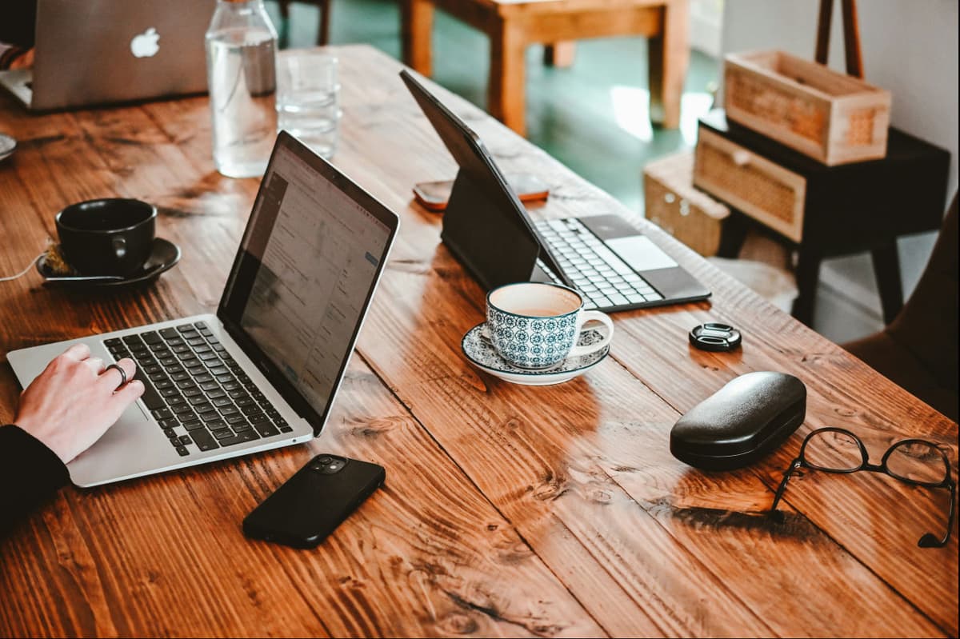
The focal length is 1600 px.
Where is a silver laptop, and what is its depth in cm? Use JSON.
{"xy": [249, 333], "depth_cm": 157.5}
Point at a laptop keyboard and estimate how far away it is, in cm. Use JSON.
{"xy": [198, 389], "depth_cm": 150.3}
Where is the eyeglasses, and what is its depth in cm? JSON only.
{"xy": [892, 465], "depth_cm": 141.4}
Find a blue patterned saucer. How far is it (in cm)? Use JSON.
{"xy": [525, 376], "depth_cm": 150.9}
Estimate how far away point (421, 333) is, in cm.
164.0
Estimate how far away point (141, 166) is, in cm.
209.4
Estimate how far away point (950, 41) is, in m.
2.598
